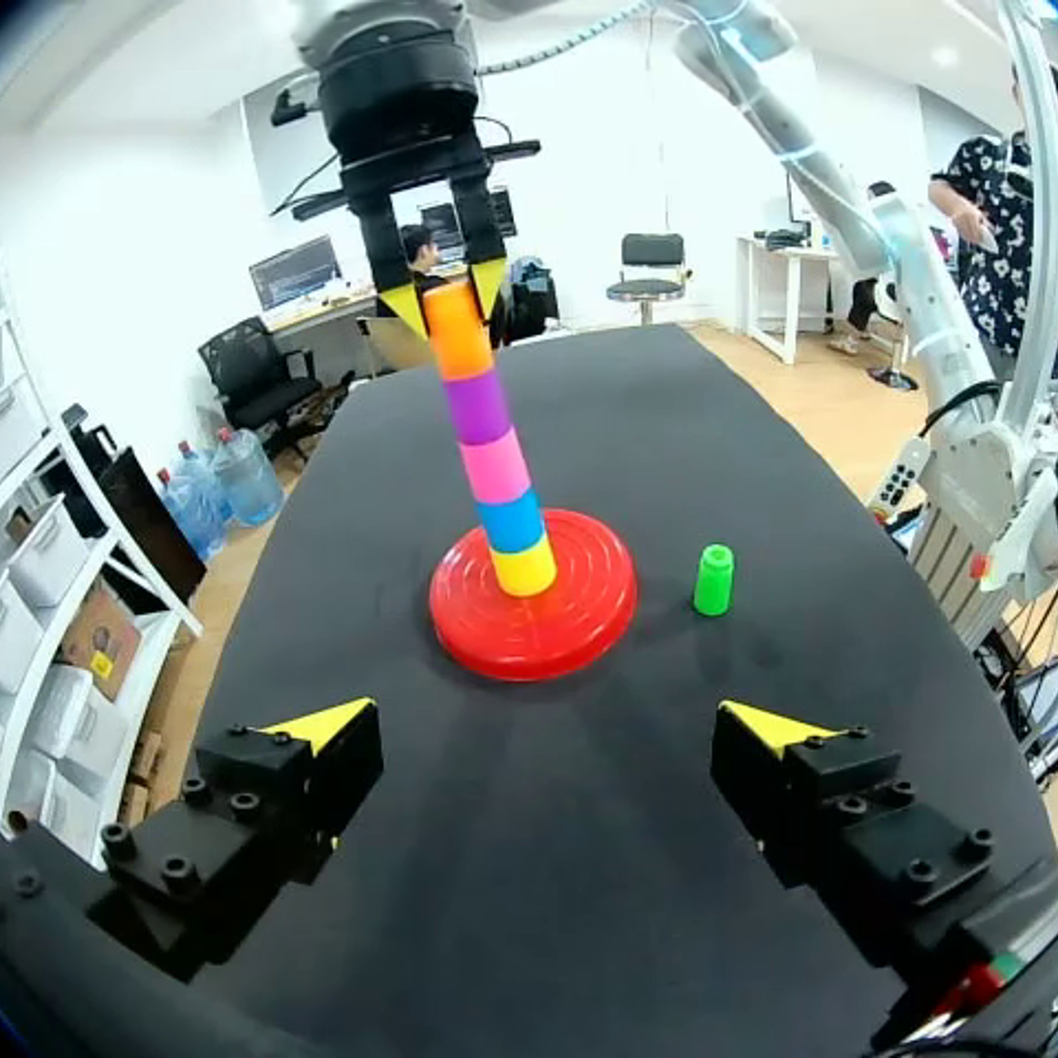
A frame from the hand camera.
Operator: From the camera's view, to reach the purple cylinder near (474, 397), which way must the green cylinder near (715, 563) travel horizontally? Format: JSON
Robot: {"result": "left"}
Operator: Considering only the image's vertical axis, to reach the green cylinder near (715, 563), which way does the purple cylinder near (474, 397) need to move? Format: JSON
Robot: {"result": "down"}
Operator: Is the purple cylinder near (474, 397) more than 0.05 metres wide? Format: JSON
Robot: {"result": false}
